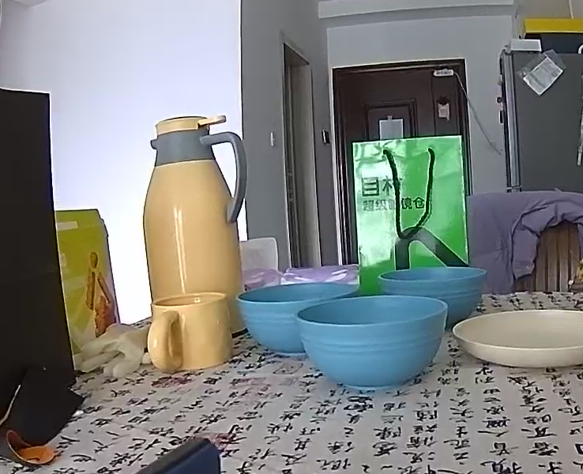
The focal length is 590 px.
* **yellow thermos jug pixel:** <192, 213>
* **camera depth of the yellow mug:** 0.67 m
